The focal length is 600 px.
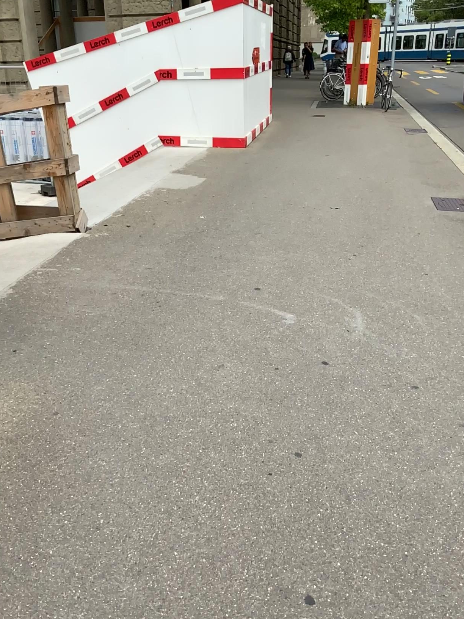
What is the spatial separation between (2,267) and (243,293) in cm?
167

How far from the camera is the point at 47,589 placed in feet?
5.49

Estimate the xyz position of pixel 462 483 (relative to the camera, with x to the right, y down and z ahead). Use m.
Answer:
(0.80, 0.61, 2.10)

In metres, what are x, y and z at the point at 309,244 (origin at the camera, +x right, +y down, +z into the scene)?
(0.58, -0.48, 4.54)

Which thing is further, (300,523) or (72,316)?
(72,316)

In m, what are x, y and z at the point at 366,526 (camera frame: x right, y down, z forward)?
(0.42, 0.68, 1.90)

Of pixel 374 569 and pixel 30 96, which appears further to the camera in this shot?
pixel 30 96

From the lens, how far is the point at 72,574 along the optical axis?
1.72 metres

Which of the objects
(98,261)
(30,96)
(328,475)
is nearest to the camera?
(328,475)

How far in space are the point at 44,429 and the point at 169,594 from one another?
0.96 metres

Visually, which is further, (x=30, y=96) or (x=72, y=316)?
(x=30, y=96)

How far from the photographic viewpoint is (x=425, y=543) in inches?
72.5

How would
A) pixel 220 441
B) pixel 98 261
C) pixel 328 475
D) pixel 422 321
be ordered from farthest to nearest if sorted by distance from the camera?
pixel 98 261 > pixel 422 321 > pixel 220 441 > pixel 328 475

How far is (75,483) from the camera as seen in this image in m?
2.08

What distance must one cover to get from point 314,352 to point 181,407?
0.78 metres

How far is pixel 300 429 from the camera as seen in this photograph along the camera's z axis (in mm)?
2386

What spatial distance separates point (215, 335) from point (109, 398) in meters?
0.74

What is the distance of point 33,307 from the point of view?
3445 mm

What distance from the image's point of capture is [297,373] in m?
2.79

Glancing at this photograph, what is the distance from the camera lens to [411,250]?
14.5 ft

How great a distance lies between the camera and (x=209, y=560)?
1768mm

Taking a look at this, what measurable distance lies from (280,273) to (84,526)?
2.41 metres

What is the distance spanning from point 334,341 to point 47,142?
9.51 feet
